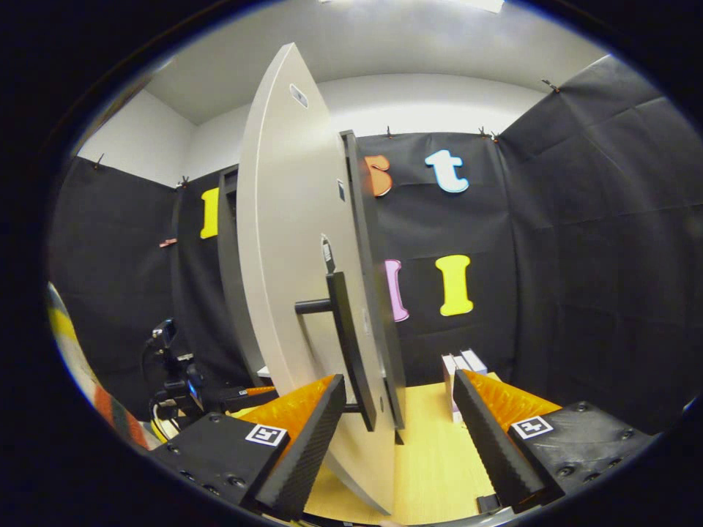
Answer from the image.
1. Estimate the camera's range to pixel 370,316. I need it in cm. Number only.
44.9
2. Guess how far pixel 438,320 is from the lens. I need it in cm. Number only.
98.3
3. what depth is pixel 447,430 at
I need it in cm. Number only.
48.1
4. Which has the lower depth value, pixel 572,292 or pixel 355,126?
pixel 572,292
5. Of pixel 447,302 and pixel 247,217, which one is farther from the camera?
pixel 447,302
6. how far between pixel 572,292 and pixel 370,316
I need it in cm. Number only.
78.4
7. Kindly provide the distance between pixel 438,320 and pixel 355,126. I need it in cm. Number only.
123.1
